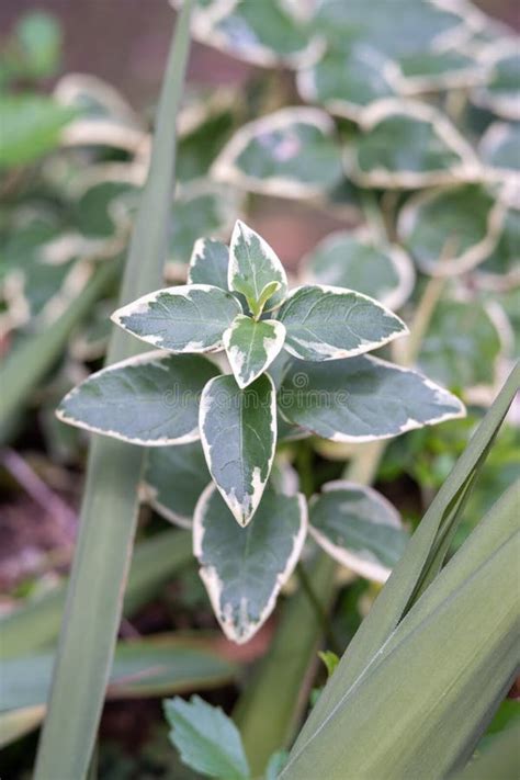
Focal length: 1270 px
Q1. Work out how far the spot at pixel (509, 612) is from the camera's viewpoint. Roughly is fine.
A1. About 27 cm.

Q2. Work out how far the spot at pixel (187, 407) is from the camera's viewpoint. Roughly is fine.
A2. About 34 cm.

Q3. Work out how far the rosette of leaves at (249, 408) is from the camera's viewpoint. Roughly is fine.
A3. About 32 cm.

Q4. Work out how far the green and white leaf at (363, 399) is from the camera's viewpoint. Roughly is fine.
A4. About 34 cm.

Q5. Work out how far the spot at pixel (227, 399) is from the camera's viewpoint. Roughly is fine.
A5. About 32 cm.

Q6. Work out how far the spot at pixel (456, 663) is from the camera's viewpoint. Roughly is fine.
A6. About 27 cm.

